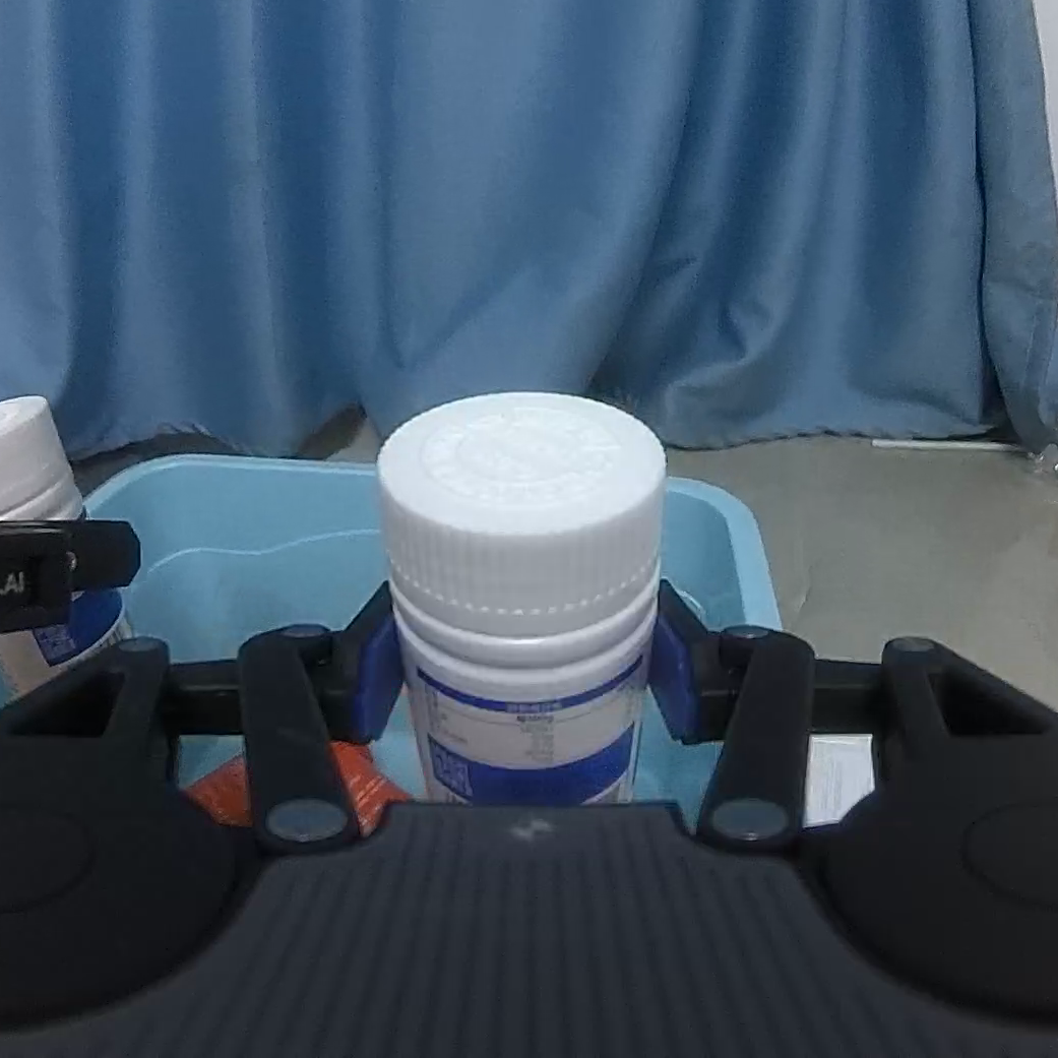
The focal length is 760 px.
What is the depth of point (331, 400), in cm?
90.2
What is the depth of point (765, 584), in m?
0.266
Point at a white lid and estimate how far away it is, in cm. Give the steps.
Position in the image: (517, 505)
Opposite edges: (382, 514), (661, 514)
Span in the image = 661 - 382 = 279 px
Physical span ~ 3.7 cm
Distance from the camera = focal length * physical span / span in the image = 760 * 3.7 / 279 = 10.1 cm
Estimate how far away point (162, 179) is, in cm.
77.9
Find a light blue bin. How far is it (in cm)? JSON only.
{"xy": [252, 546], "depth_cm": 37.8}
